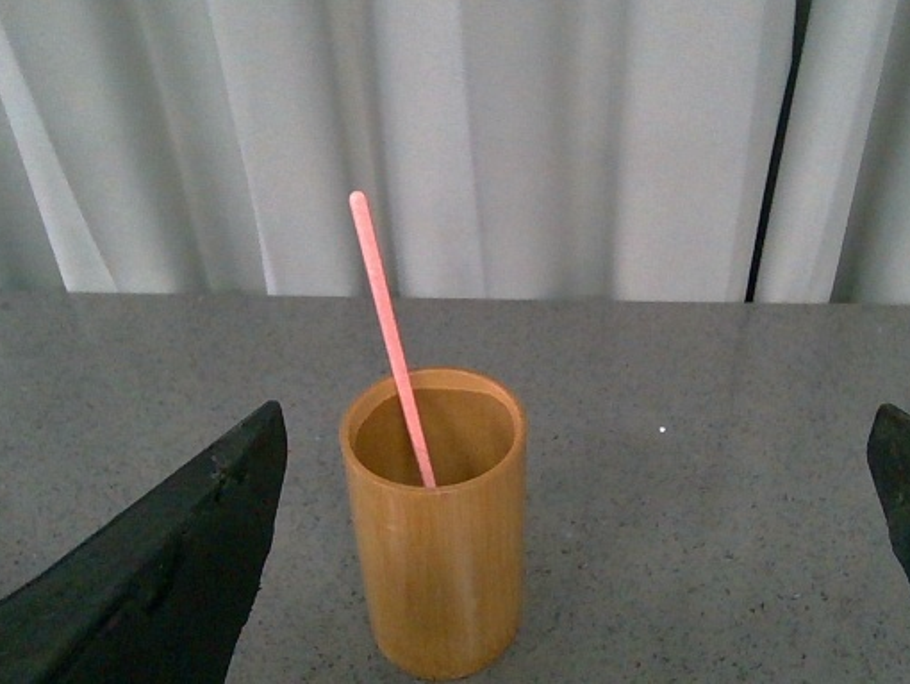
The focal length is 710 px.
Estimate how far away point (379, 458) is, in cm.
33.3
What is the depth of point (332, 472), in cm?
45.8
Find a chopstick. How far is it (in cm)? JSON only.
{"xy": [389, 336], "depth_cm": 33.0}
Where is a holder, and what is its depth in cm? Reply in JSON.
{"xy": [436, 543], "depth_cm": 28.9}
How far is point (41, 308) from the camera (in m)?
0.63
